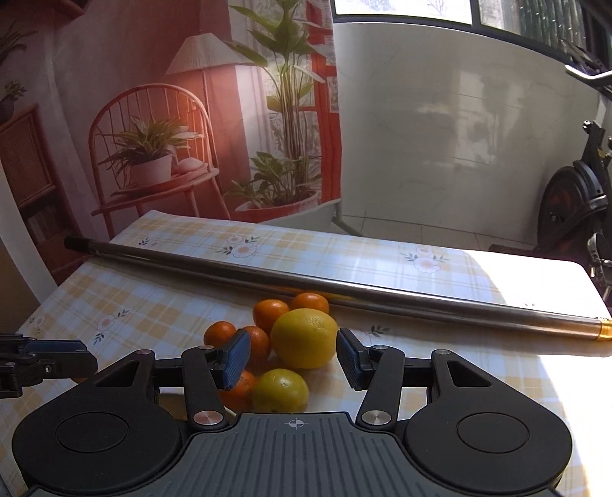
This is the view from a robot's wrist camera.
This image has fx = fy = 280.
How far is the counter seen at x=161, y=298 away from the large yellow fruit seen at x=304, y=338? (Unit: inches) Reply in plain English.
Roughly 8.8in.
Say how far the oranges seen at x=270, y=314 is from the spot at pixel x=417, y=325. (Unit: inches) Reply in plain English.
Around 6.1in, point to point.
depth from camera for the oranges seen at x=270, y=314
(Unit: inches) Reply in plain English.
About 11.0in from the camera.
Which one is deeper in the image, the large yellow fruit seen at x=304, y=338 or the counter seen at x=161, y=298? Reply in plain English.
The counter sits farther back.
